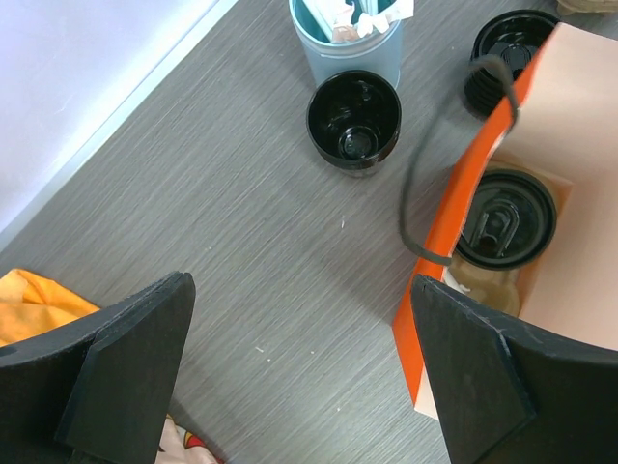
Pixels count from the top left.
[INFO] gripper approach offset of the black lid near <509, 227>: 12 centimetres
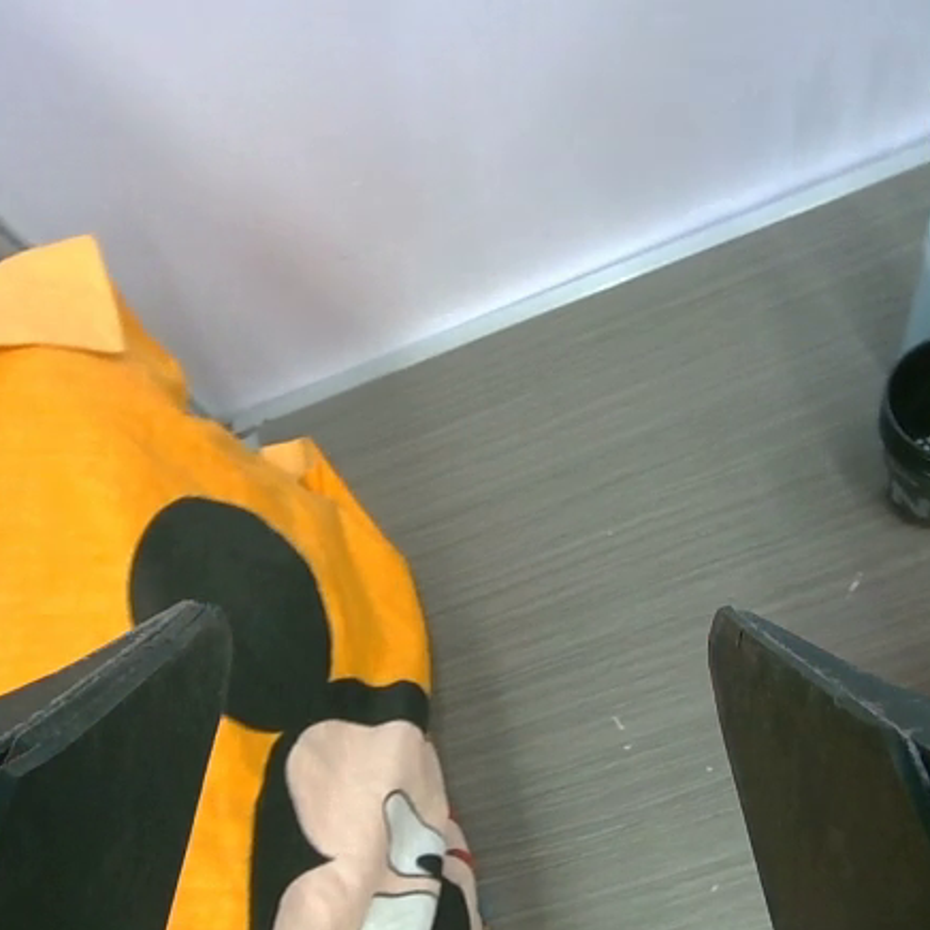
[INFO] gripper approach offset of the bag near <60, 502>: 19 centimetres
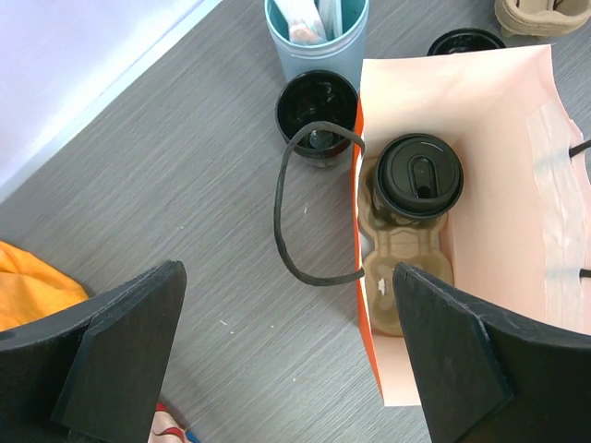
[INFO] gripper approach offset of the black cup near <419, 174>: 18 centimetres
